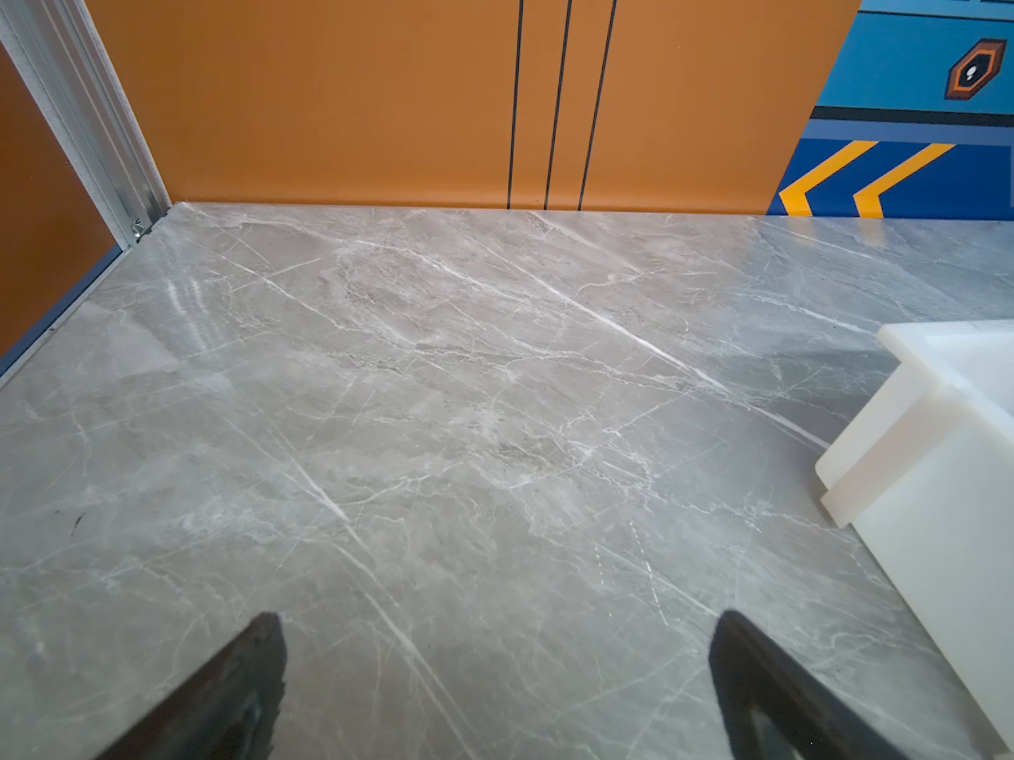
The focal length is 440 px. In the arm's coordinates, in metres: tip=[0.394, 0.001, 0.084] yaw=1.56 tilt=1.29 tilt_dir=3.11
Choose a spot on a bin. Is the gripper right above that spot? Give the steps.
Bin: pixel (978, 490)
Going straight down, the gripper lands at: (493, 722)
Offset right in the image ≈ 0.157 m
Offset up in the image ≈ 0.049 m
Image right, in the arm's axes = (cos(yaw), sin(yaw)) = (cos(1.56), sin(1.56)) = (0.011, 1.000)
Image up, in the arm's axes = (-sin(yaw), cos(yaw)) = (-1.000, 0.011)
Move = offset right * image right + offset up * image up = 0.157 * (0.011, 1.000) + 0.049 * (-1.000, 0.011) = (-0.047, 0.158) m
Target = tip + move = (0.394, 0.001) + (-0.047, 0.158) = (0.347, 0.159) m
Distance to move = sqrt((-0.047)^2 + 0.158^2) = 0.165 m
Lined up (within 0.02 m)? 0.165 >= 0.02, so no
